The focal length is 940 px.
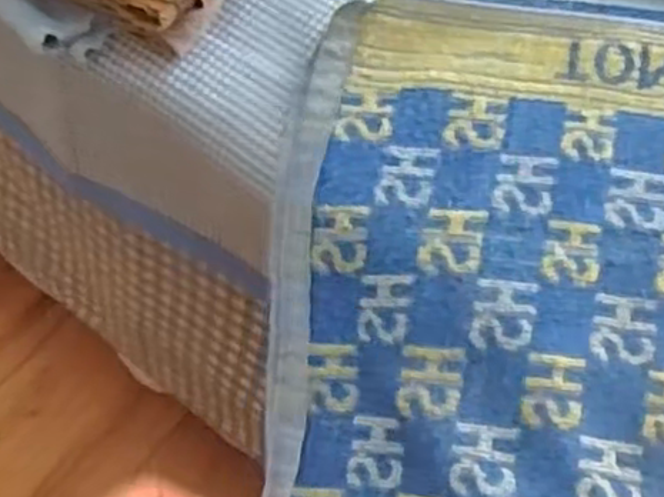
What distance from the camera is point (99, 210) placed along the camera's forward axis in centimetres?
61.6

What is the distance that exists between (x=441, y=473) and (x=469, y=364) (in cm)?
4.9

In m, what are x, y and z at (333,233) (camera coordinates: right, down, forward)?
(0.001, -0.008, 0.453)

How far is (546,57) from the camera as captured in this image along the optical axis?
18.72 inches

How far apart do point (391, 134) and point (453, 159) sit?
0.107 ft

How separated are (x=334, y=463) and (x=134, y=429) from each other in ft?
1.65

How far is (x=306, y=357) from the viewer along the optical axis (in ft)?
1.50

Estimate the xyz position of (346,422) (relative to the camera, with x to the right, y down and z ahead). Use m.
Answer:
(0.007, 0.081, 0.449)

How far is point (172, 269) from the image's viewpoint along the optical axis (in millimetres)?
614

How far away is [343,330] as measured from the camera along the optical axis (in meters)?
0.46

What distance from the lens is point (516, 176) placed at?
0.45 meters

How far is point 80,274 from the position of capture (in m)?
0.70

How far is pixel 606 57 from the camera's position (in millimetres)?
473

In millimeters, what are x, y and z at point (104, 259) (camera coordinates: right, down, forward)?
(-154, 6, 659)

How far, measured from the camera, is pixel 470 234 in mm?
441
